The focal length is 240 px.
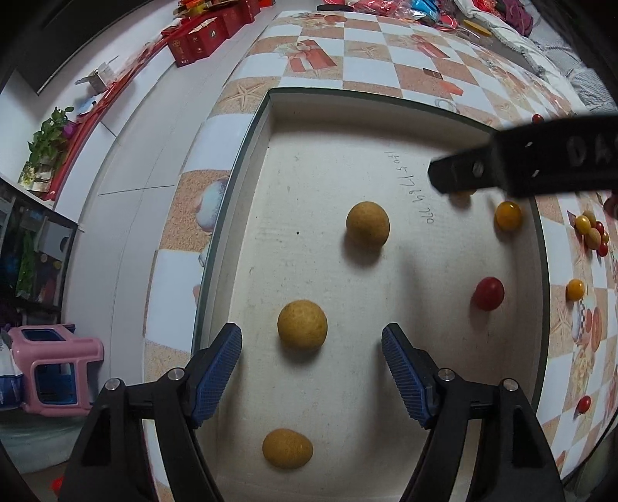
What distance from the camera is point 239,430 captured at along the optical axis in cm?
11.7

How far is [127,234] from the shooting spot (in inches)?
31.34

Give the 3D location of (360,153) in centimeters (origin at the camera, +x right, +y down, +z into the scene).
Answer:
(3.6, -8.0, 15.8)

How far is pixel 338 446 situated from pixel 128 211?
1.16 meters

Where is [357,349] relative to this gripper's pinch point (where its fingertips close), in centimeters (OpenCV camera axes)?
(2.6, 1.3, -0.4)

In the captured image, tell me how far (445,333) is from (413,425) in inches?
2.44

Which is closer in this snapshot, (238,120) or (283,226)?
(283,226)

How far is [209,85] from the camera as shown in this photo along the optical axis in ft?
3.29

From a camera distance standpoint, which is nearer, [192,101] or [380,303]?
[380,303]

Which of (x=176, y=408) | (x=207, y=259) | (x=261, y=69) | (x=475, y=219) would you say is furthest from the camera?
(x=261, y=69)

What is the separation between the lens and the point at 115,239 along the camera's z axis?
0.80 meters

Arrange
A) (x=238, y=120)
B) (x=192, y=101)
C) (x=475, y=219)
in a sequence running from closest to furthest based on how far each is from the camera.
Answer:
(x=475, y=219), (x=238, y=120), (x=192, y=101)

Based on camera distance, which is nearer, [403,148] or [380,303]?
[380,303]

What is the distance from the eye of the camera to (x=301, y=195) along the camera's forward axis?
5.99 inches

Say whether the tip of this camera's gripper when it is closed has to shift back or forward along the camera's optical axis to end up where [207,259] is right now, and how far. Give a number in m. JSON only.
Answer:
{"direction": "back", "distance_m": 0.019}

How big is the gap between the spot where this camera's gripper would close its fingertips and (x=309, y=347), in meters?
0.02

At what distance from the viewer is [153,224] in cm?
79.4

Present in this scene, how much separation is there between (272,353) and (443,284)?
11.2 centimetres

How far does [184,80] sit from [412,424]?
1851 millimetres

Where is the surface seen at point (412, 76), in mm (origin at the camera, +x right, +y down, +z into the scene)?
(117, -215, 193)

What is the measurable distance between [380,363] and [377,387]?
1.5 centimetres

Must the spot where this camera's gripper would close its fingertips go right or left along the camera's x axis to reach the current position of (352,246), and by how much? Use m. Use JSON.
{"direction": "right", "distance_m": 0.025}

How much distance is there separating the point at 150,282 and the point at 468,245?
0.23m

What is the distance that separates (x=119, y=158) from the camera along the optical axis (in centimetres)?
91.8

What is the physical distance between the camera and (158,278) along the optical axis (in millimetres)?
143

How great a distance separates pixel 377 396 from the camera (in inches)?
4.67

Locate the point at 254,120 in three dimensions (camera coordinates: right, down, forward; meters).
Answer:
(-0.038, -0.096, 0.136)
